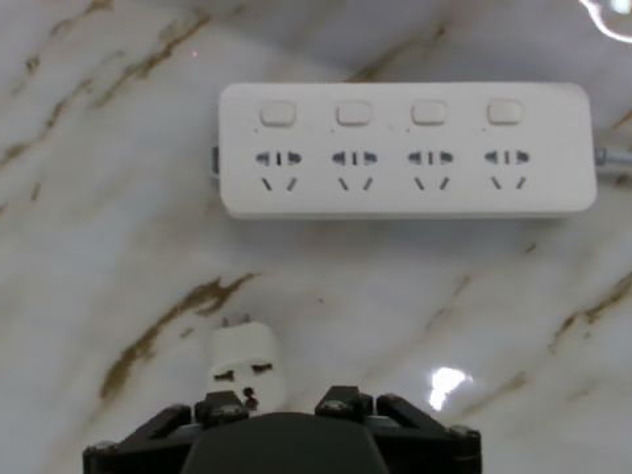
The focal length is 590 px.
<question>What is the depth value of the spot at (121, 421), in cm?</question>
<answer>Approx. 32.9 cm.</answer>
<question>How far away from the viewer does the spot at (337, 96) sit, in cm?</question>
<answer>Approx. 33.4 cm.</answer>
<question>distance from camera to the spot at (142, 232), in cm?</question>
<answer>Approx. 34.5 cm.</answer>
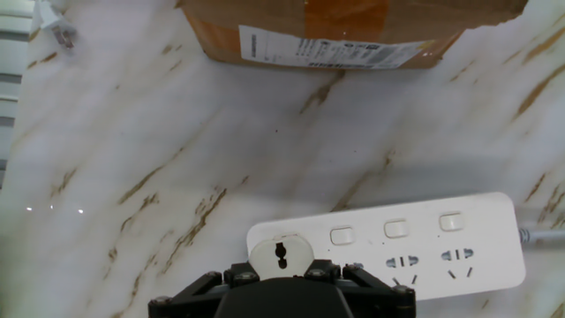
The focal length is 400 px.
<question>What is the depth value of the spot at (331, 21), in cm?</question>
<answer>Approx. 23.3 cm.</answer>
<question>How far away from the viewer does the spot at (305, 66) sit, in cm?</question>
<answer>Approx. 35.3 cm.</answer>
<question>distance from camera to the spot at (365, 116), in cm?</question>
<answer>Approx. 34.7 cm.</answer>
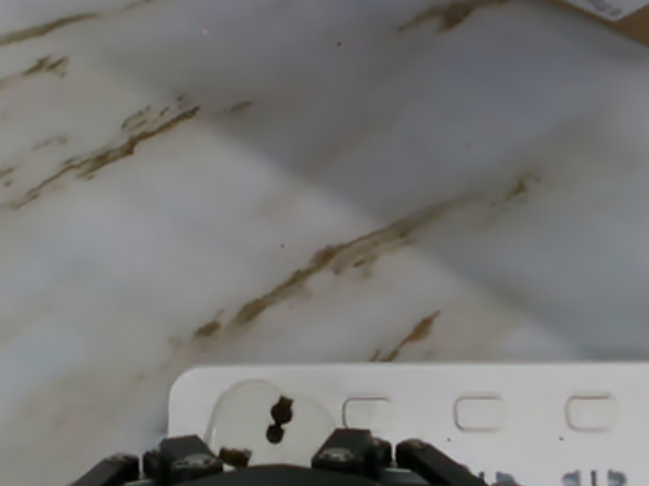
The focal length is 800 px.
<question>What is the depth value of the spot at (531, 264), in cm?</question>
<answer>Approx. 34.6 cm.</answer>
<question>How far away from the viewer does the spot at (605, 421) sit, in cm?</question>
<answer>Approx. 31.1 cm.</answer>
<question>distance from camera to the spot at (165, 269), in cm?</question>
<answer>Approx. 33.3 cm.</answer>
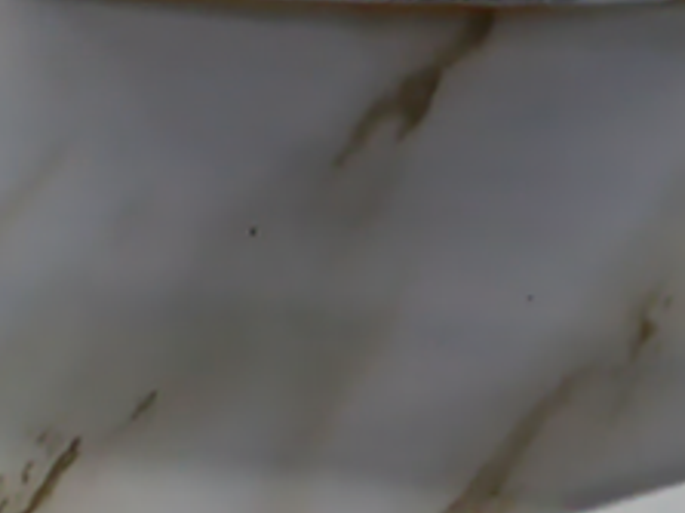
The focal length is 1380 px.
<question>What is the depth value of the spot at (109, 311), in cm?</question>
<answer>Approx. 34.4 cm.</answer>
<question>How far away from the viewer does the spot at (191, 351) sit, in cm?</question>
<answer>Approx. 34.1 cm.</answer>
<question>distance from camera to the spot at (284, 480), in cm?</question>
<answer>Approx. 33.4 cm.</answer>
